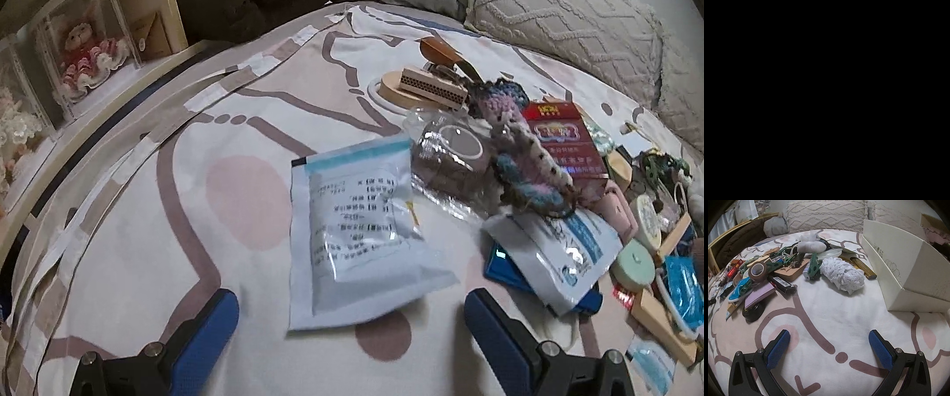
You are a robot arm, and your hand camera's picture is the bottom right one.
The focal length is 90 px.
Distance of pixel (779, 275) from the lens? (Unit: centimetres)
Around 16.8 cm.
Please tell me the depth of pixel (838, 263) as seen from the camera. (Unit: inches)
Pixel (838, 263) sits about 5.2 in away.
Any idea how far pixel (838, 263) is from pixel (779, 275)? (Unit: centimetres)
About 12.2 cm apart.
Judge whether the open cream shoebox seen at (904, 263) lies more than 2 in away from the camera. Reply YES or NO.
YES
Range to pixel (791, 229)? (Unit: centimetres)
Maybe 52.1 cm.
